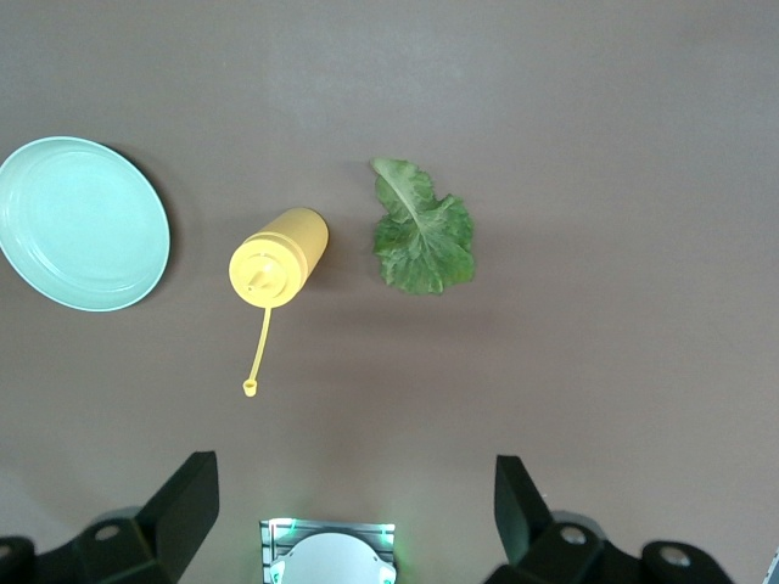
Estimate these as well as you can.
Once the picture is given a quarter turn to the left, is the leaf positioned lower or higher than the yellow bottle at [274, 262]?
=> higher
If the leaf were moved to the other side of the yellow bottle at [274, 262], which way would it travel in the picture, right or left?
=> left
